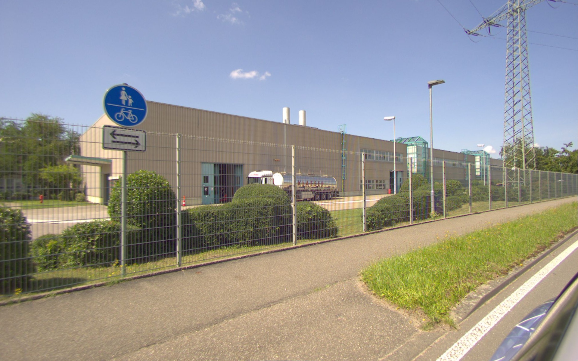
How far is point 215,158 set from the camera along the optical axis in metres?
34.3

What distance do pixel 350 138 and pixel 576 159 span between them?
2955 centimetres

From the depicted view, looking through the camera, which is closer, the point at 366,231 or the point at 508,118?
the point at 366,231

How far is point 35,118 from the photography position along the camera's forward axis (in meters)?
3.68

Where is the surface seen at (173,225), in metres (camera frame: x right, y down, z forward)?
(-2.92, 1.23, 7.84)

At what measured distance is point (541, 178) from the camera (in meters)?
20.1

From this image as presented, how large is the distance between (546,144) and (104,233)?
72833 mm

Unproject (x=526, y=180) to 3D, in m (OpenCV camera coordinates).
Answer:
(14.65, 0.19, 18.11)

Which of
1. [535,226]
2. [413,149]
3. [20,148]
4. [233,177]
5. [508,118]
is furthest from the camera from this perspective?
[413,149]

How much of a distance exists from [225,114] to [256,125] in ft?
14.7

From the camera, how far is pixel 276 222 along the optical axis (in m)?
9.25

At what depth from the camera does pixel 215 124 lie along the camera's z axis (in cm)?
3448

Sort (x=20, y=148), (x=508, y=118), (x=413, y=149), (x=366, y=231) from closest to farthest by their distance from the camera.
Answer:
(x=20, y=148) < (x=366, y=231) < (x=508, y=118) < (x=413, y=149)

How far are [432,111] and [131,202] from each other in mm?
10325

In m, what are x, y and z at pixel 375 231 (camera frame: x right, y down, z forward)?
(3.60, 2.08, 11.89)

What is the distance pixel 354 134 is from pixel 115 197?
48.2 meters

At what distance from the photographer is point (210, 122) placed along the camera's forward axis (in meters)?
34.0

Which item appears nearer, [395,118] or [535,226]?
[535,226]

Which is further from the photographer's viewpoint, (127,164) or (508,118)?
(508,118)

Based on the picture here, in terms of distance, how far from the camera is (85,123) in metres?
3.94

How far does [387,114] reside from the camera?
2553cm

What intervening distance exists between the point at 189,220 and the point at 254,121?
102 ft

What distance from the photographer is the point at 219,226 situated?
8.20m
